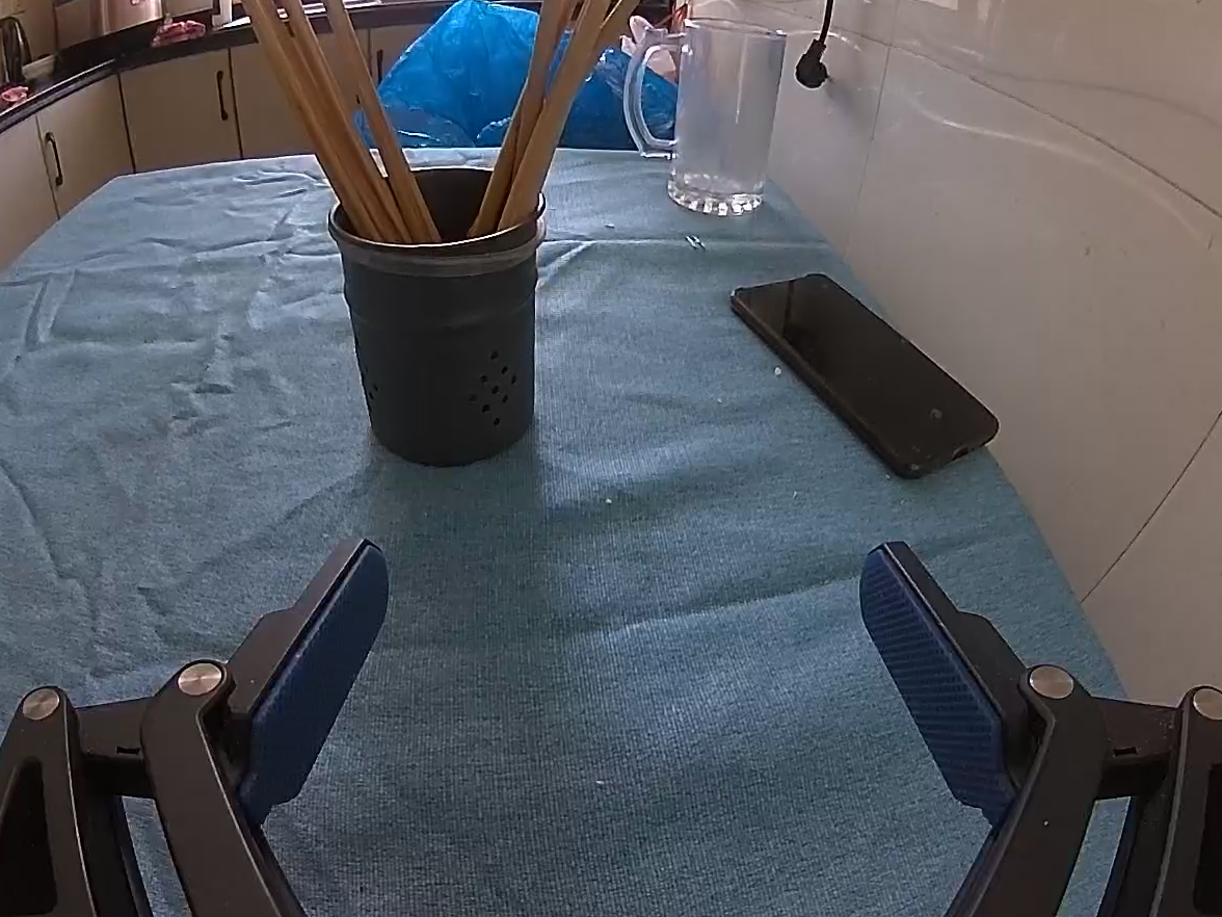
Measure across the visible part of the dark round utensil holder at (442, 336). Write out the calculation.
True size ≈ 12.5 cm
Opposite edges: (424, 168), (486, 458)
Apparent size = sqrt((486 - 424)^2 + (458 - 168)^2) = 297 px
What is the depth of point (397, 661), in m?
0.181
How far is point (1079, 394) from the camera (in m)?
0.345
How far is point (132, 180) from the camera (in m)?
0.505
